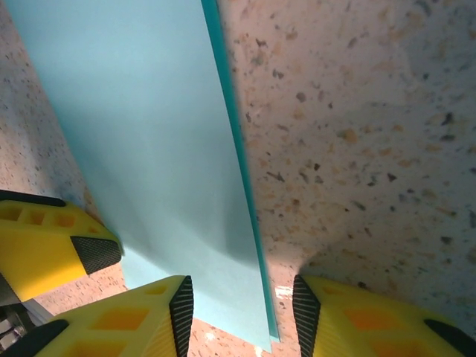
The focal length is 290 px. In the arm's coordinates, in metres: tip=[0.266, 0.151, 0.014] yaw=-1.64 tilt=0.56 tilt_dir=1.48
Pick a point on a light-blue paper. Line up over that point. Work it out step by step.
Light-blue paper: pixel (126, 67)
Going straight down, the gripper lands at: (258, 271)
Error right in the image ≈ -0.051 m
Error up in the image ≈ 0.065 m
Image right, in the arm's axes = (cos(yaw), sin(yaw)) = (cos(-1.64), sin(-1.64)) = (-0.069, -0.998)
Image up, in the arm's axes = (-sin(yaw), cos(yaw)) = (0.998, -0.069)
Move = error right × image right + error up × image up = -0.051 × (-0.069, -0.998) + 0.065 × (0.998, -0.069) = (0.068, 0.046) m
Goal = tip + move = (0.266, 0.151) + (0.068, 0.046) = (0.334, 0.197) m
Length of the move = √(0.068² + 0.046²) = 0.082 m
Already lined up (within 0.02 m)? 0.082 ≥ 0.02, so no
